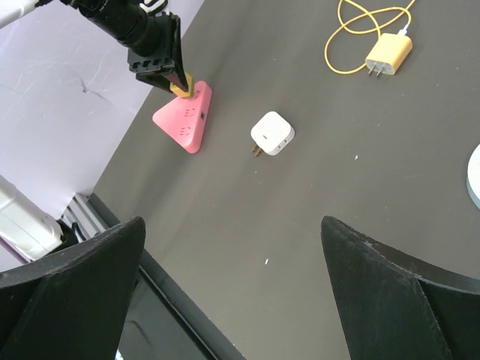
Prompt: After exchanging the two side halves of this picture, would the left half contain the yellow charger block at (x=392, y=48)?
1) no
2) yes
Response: 2

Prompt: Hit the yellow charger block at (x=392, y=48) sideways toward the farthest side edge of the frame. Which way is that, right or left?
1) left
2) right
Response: 1

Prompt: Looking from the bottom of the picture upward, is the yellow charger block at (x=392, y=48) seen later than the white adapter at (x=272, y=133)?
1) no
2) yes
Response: 2

